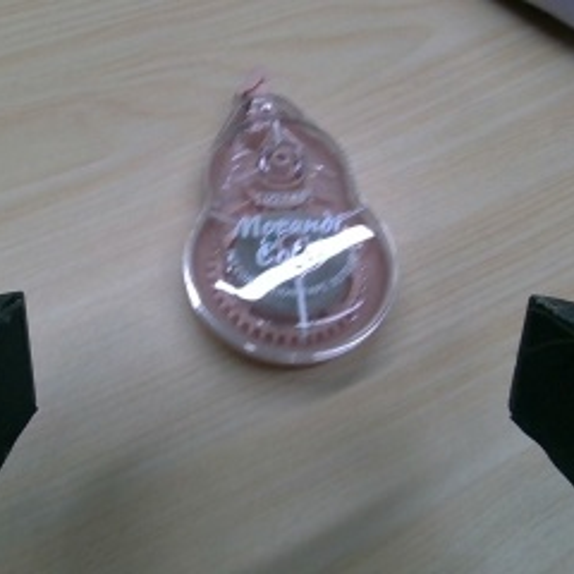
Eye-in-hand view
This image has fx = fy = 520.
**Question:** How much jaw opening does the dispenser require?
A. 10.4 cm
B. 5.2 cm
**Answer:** B.

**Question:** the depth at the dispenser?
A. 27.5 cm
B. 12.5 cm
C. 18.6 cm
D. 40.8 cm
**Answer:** B.

